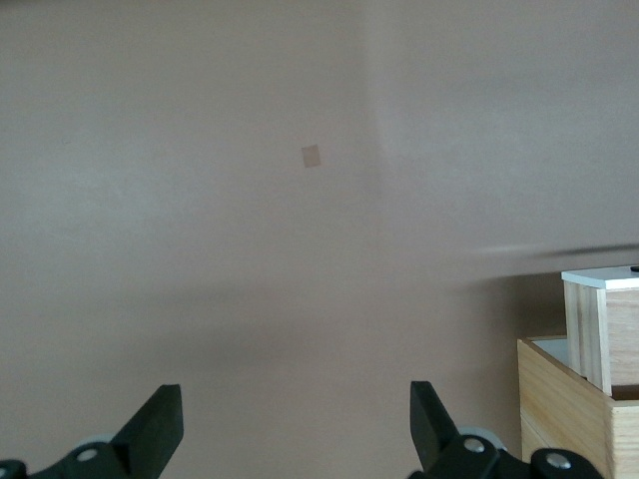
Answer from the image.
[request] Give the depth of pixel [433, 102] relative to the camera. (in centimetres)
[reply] Approx. 54.2 cm.
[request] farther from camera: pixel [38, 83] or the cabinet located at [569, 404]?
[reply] Pixel [38, 83].
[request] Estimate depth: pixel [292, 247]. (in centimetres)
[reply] Approx. 57.3 cm.
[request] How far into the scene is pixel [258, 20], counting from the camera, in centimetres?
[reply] Approx. 54.9 cm.
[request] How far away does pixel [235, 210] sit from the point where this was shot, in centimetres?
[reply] Approx. 57.3 cm.
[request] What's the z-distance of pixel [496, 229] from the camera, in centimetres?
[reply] Approx. 55.1 cm.
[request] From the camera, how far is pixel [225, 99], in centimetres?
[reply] Approx. 56.1 cm.
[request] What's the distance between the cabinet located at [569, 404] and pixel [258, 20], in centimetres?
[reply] Approx. 63.4 cm.
